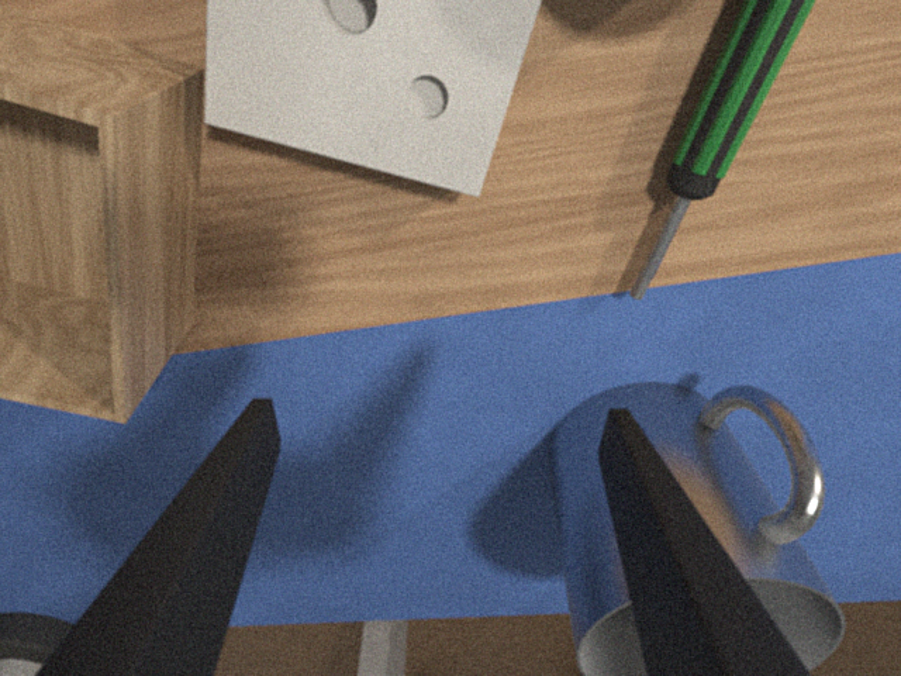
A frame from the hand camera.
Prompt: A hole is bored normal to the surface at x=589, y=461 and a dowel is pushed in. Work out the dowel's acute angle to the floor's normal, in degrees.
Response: 88°

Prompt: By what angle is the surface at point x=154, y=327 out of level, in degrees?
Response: 90°

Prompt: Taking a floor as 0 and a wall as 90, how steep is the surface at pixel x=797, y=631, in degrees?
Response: 89°

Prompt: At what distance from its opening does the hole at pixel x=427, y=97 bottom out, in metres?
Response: 0.004 m

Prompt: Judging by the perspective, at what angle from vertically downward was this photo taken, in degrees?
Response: 36°

